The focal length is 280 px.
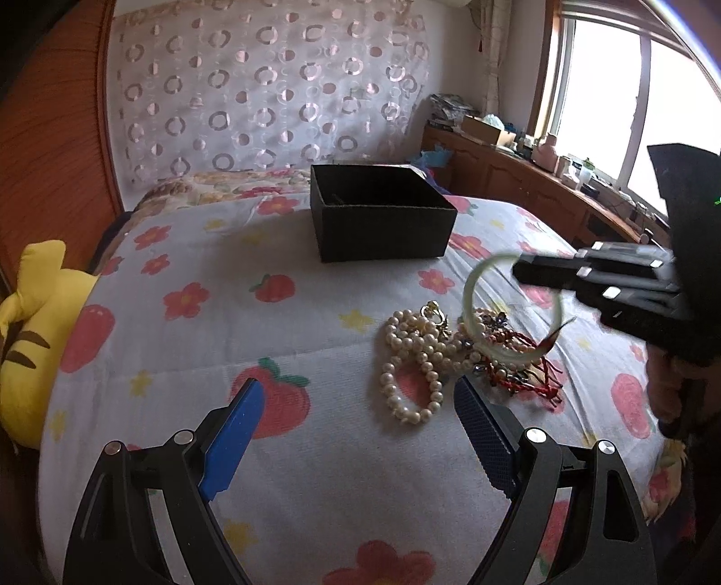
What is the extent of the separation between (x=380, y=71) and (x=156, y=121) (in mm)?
1611

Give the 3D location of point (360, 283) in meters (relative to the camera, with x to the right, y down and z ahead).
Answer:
(0.000, -0.019, 0.231)

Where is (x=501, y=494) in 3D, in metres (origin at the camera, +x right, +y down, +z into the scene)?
(0.080, 0.107, 0.114)

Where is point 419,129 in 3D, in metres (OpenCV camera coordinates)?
(0.485, -1.434, 1.889)

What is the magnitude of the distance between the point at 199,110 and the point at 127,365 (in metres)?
1.97

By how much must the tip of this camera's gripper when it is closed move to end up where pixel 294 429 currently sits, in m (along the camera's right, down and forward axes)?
(-0.035, 0.032, 0.007)

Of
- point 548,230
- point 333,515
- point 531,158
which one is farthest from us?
point 531,158

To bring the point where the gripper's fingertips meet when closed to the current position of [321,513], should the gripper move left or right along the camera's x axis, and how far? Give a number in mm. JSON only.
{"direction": "left", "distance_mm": 18}

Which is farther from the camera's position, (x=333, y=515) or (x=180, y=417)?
(x=180, y=417)

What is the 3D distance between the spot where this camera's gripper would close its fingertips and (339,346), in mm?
54

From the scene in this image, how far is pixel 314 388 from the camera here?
15.8cm

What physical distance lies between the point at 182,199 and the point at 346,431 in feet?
3.63

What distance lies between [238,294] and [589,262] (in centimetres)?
25.7

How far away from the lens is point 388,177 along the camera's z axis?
31.5 centimetres

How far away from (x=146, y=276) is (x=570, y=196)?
5.063ft

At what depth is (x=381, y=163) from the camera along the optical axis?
200.8 centimetres

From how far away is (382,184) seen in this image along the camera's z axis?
1.048ft

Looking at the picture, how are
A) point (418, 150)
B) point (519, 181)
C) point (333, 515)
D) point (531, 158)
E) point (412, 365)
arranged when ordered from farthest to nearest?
point (418, 150) > point (531, 158) > point (519, 181) > point (412, 365) > point (333, 515)

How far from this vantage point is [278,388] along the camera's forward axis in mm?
154

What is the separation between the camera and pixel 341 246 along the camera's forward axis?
0.24 meters

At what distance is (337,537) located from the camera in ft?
0.32

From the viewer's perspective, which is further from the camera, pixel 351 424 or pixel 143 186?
pixel 143 186

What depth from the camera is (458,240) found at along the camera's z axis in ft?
1.02

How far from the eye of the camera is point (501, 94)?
145.6 cm

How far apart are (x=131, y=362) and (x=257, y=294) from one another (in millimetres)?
115

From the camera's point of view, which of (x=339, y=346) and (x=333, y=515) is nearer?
(x=333, y=515)

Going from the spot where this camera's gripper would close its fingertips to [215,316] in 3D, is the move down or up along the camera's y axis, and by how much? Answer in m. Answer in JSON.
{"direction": "up", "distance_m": 0.027}
